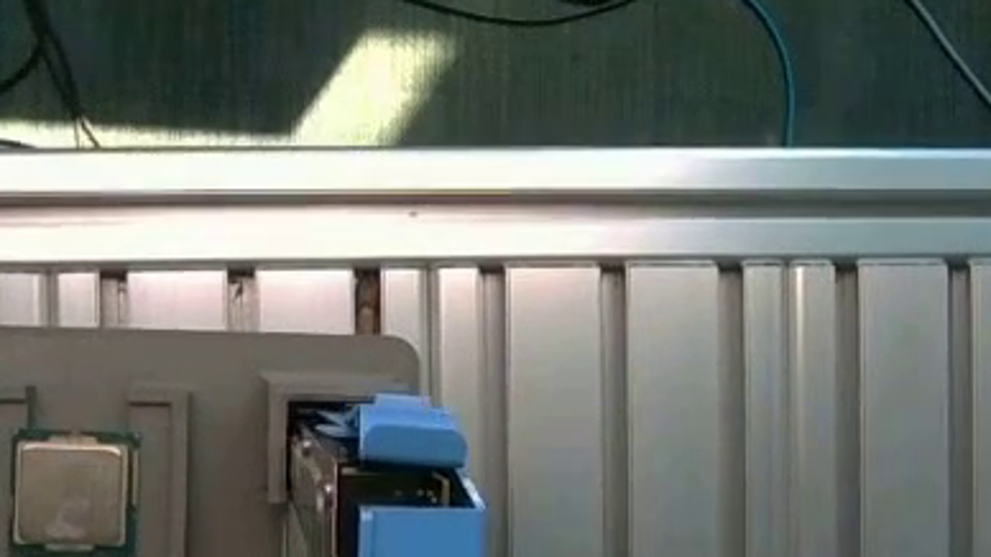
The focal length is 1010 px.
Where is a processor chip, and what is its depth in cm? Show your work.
Pixel: (72, 479)
Opposite edges: (15, 493), (135, 496)
Span in the image = √((135 - 15)² + (496 - 493)²) = 120 px
True span ≈ 3.5 cm
Distance = focal length · true span / span in the image = 1010 · 3.5 / 120 = 29.5 cm
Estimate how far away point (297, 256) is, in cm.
32.1
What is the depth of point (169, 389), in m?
0.30
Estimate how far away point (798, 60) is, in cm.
119.1
